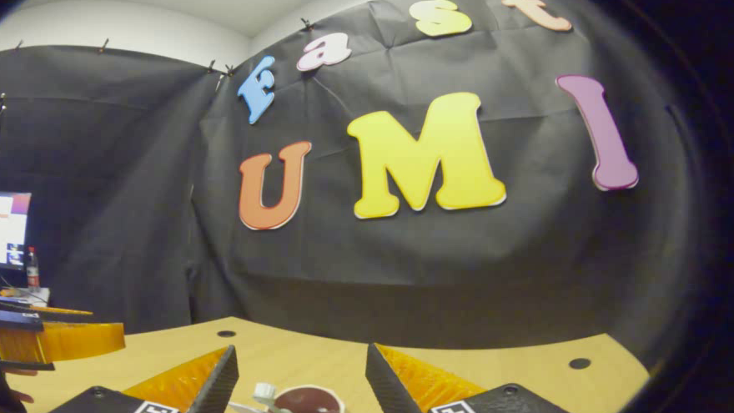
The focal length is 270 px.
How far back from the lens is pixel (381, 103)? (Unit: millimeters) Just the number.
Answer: 715
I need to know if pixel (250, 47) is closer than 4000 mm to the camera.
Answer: yes
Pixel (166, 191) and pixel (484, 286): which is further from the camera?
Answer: pixel (166, 191)
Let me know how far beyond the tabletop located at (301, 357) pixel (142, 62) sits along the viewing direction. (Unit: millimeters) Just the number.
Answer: 372
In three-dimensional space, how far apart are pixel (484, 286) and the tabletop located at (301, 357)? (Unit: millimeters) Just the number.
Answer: 410
